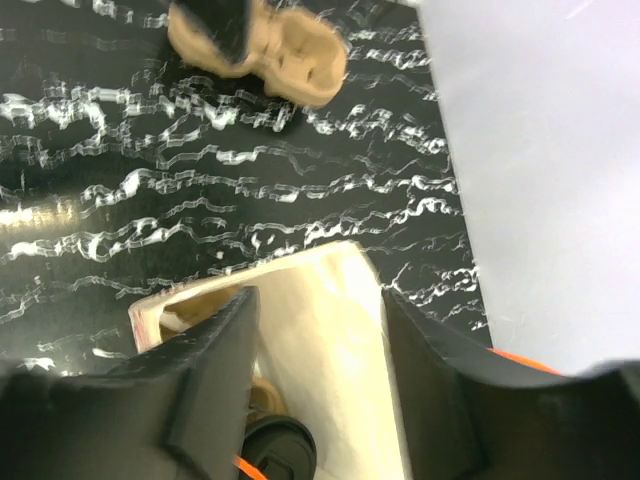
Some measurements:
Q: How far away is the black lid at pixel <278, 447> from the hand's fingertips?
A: 23.2 centimetres.
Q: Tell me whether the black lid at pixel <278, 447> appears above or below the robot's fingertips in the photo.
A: Below.
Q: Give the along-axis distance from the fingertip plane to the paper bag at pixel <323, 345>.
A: 5.5 centimetres.
